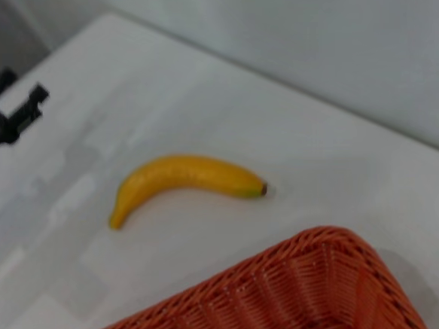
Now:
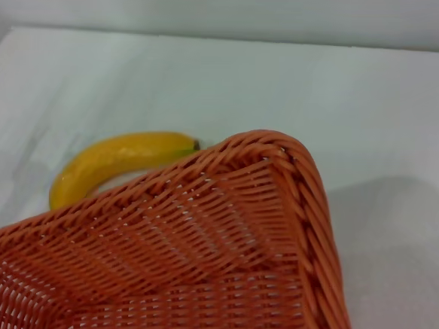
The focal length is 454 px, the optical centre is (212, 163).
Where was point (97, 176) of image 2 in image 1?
[164, 184]
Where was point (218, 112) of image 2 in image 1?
[288, 161]
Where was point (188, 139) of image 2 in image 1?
[258, 181]
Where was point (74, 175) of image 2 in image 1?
[145, 178]
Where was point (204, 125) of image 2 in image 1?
[272, 169]
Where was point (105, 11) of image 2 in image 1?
[205, 29]
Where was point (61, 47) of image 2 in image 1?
[149, 40]
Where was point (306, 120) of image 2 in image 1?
[369, 199]
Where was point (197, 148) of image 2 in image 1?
[264, 192]
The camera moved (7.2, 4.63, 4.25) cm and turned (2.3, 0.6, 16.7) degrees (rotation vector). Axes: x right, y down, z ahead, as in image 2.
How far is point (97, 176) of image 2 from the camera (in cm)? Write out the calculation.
Same point in image 1: (164, 184)
Lens distortion: small
Without the rotation = (164, 184) rotated by (-2.3, -0.6, -16.7) degrees = (170, 216)
Shift in x = 170 - 97 = 73 px
Pixels from centre = 170 - 212 = -42 px
Depth = (focal length * move right - pixels from centre * move ahead) / shift = (454 * 7.2 - (-42) * 4.25) / 73 = (3268.8 - (-178.5)) / 73 = 3447.3 / 73 = 47.2 cm
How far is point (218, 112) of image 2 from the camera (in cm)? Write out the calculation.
Same point in image 1: (288, 161)
Lens distortion: small
Without the rotation = (288, 161) rotated by (-2.3, -0.6, -16.7) degrees = (282, 158)
Shift in x = 282 - 218 = 64 px
Pixels from centre = 282 - 212 = 70 px
Depth = (focal length * move right - pixels from centre * move ahead) / shift = (454 * 7.2 - 70 * 4.25) / 64 = (3268.8 - 297.5) / 64 = 2971.3 / 64 = 46.4 cm
